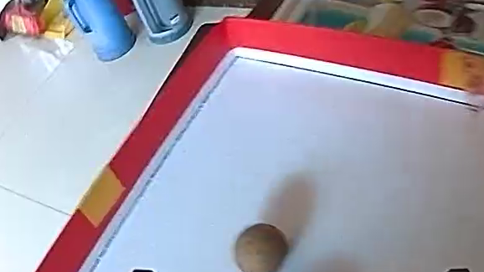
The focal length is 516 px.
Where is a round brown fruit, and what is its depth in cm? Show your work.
Pixel: (259, 252)
Edges: (240, 271), (280, 231)
Span in the image = sqrt((280 - 240)**2 + (271 - 231)**2) = 57 px
Real span ~ 2.2 cm
Depth = focal length * real span / span in the image = 516 * 2.2 / 57 = 19.9 cm
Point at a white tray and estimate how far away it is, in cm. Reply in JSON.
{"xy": [387, 135], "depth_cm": 24.2}
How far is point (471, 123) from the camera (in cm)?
23.8
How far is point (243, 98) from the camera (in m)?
0.270
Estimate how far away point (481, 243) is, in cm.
19.8
